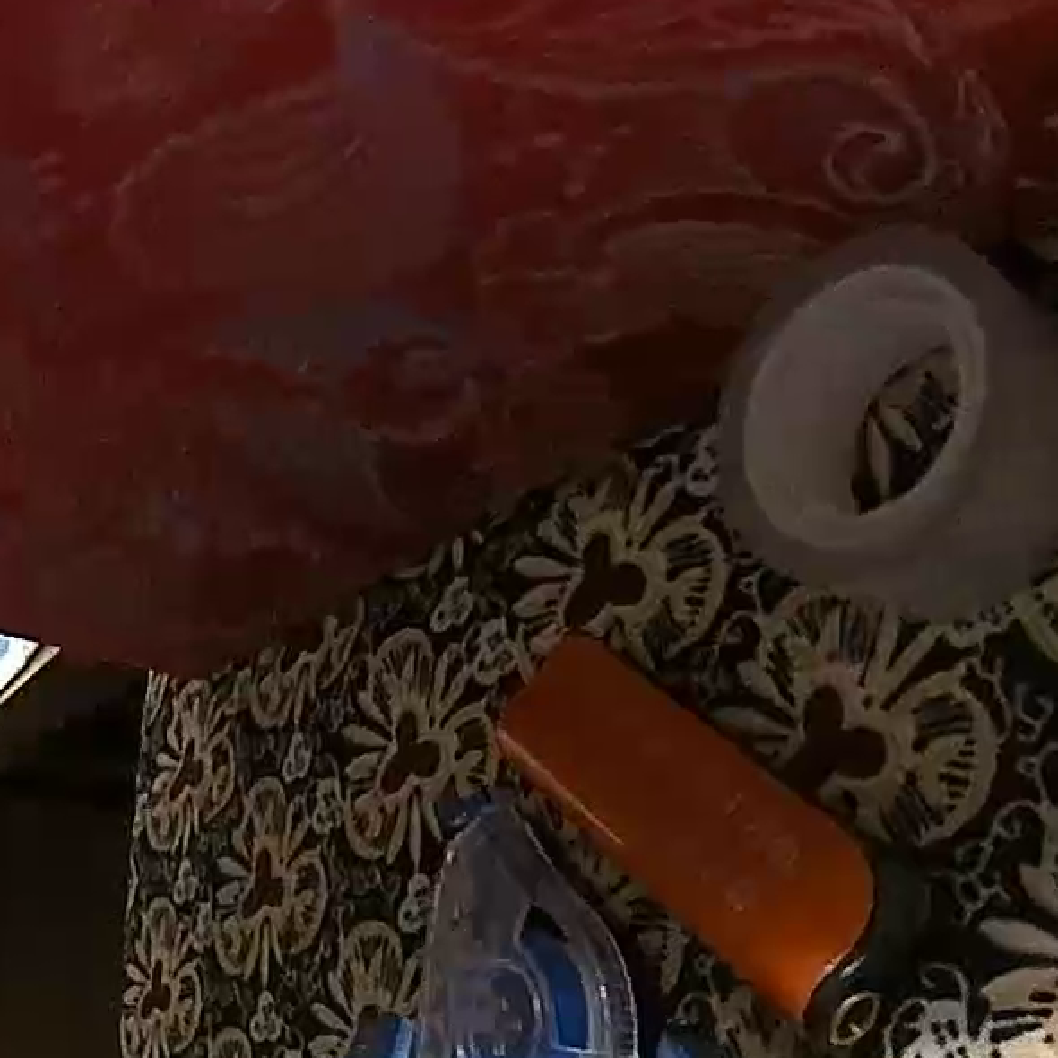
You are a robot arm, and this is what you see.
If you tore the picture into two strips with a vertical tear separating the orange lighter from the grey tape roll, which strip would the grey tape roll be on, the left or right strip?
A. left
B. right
B
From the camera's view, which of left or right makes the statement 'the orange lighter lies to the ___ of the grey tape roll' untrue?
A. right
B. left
A
